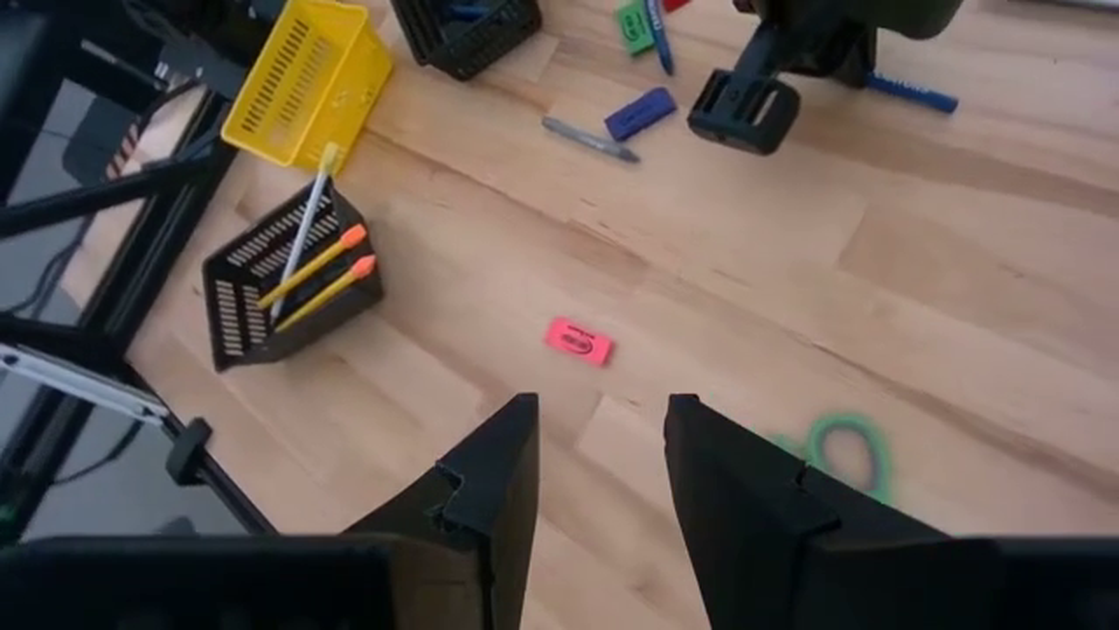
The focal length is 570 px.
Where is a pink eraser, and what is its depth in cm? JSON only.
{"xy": [581, 342], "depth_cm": 39.1}
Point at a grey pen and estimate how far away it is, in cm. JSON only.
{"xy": [591, 142], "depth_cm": 42.5}
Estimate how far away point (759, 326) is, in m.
0.350
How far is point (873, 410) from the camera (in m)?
0.315
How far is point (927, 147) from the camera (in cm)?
33.3
